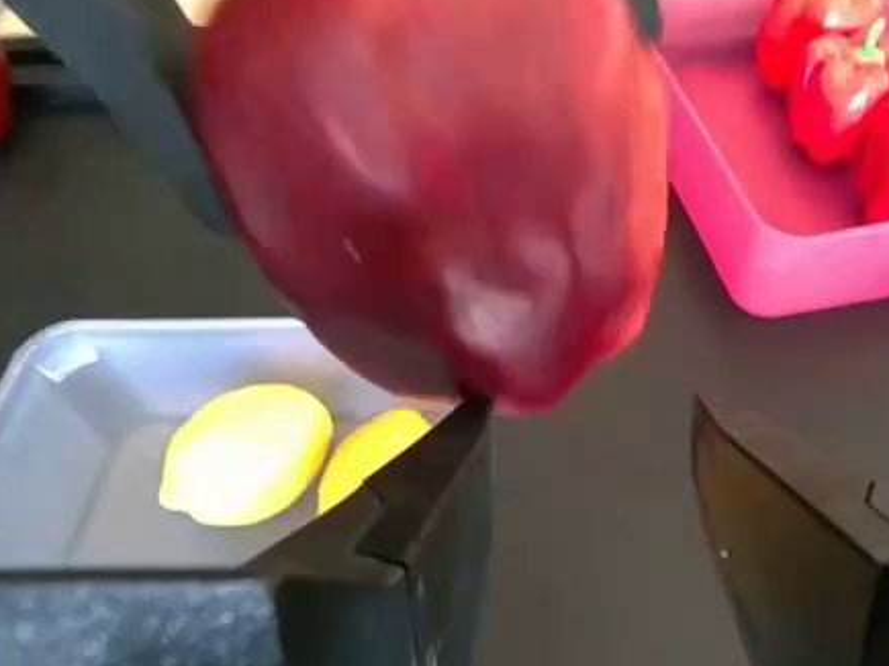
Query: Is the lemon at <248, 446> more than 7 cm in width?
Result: nope
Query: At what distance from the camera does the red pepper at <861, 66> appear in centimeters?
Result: around 37.3 cm
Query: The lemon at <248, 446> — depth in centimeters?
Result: around 25.8 cm
